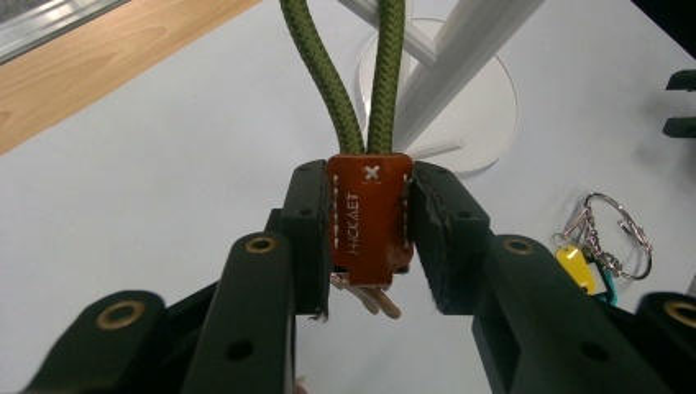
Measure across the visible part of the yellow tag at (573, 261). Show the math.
True span ≈ 4.4 cm
Opposite edges: (563, 247), (593, 288)
Span in the image = √((593 − 563)² + (288 − 247)²) = 51 px
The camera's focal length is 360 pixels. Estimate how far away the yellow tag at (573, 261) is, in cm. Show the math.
Depth = focal length × true span / span in the image = 360 × 4.4 / 51 = 31.1 cm
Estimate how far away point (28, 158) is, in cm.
25.9
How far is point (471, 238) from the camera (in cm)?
7.6
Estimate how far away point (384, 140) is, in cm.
9.6
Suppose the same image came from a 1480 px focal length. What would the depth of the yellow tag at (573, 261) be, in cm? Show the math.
Depth = focal length × true span / span in the image = 1480 × 4.4 / 51 = 127.7 cm
